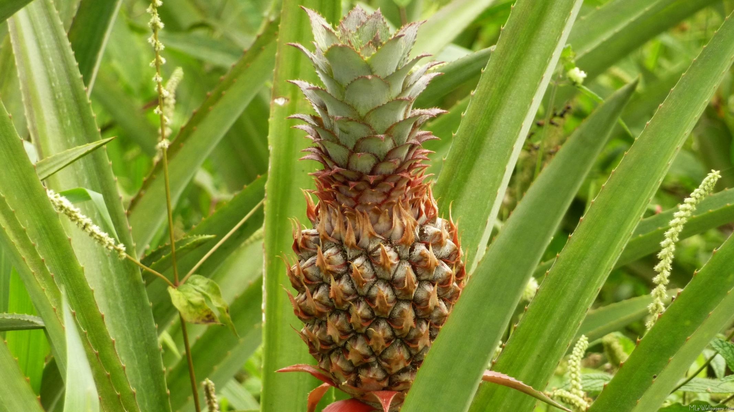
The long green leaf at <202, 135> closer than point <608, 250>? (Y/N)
N

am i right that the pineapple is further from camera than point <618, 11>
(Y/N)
N

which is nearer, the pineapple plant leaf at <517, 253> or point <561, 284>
pineapple plant leaf at <517, 253>

